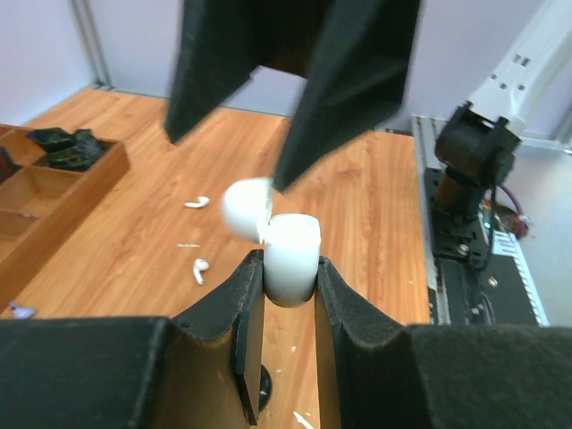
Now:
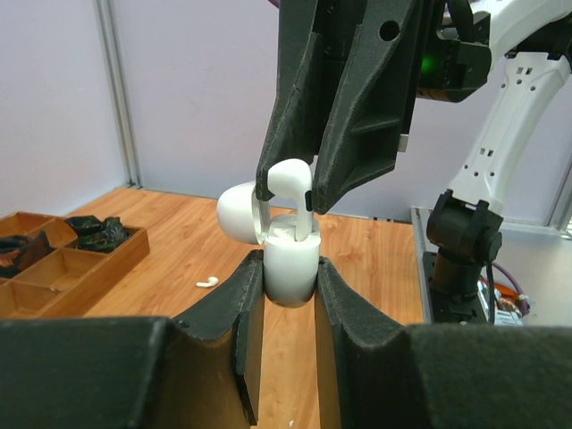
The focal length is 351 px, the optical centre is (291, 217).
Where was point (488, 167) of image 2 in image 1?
[518, 79]
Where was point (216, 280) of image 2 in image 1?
[207, 200]
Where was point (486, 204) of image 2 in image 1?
[505, 122]
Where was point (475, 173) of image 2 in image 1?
[502, 85]
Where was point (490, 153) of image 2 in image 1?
[525, 62]
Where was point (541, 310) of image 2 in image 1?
[539, 232]
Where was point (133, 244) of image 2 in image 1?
[111, 160]
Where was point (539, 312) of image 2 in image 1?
[537, 234]
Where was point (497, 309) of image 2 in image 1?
[496, 231]
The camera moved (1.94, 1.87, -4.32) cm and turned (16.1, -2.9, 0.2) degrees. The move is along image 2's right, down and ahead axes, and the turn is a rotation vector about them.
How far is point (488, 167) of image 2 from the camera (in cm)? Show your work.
Match in image 1: (518, 79)
Lens distortion: small
Without the rotation = (518, 79) rotated by (-16.1, 2.9, -0.2) degrees = (527, 181)
Parallax in x = 527 − 488 = 39 px
Pixels from centre = 527 − 291 = 236 px
Depth = (focal length × move right − pixels from centre × move ahead) ÷ parallax = (351 × 1.94 − 236 × (-4.32)) ÷ 39 = (680.94 − (-1019.52)) ÷ 39 = 1700.46 ÷ 39 = 43.6 cm
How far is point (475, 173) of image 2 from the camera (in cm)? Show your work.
Match in image 1: (502, 85)
Lens distortion: small
Without the rotation = (502, 85) rotated by (-16.1, 2.9, -0.2) degrees = (512, 186)
Parallax in x = 512 − 475 = 37 px
Pixels from centre = 512 − 291 = 221 px
Depth = (focal length × move right − pixels from centre × move ahead) ÷ parallax = (351 × 1.94 − 221 × (-4.32)) ÷ 37 = (680.94 − (-954.72)) ÷ 37 = 1635.66 ÷ 37 = 44.2 cm
